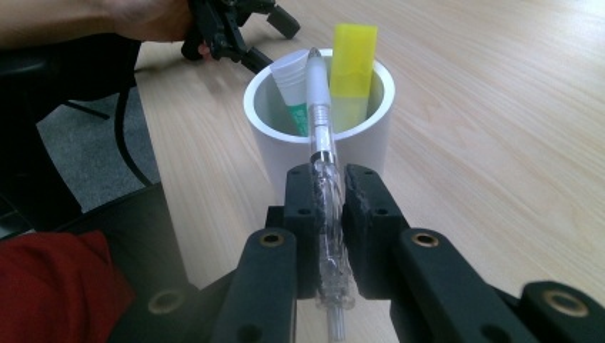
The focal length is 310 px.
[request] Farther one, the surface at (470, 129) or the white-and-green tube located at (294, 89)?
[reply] the surface at (470, 129)
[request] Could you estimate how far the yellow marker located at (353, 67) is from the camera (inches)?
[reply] The camera is 6.9in from the yellow marker located at (353, 67).
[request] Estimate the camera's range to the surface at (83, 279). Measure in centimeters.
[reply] Approximately 26.0cm.
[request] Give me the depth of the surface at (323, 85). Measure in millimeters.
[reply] That's 160mm.
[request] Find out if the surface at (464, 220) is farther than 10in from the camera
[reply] no
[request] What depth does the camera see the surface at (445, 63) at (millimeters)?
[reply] It's about 335mm away.
